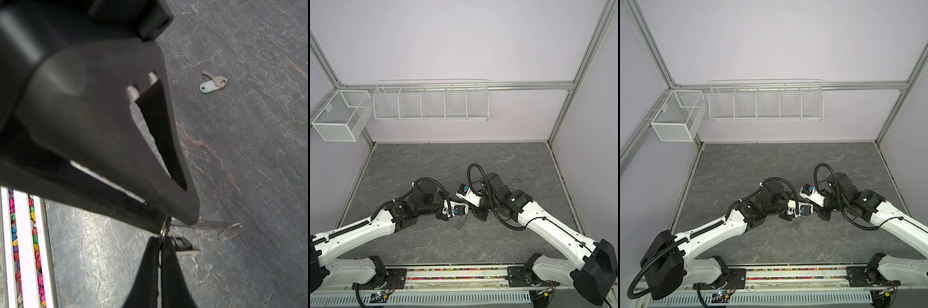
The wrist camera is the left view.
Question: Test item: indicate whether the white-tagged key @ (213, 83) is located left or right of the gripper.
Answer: right

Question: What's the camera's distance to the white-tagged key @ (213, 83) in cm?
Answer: approx. 33.7 cm

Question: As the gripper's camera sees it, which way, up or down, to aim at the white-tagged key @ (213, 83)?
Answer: up

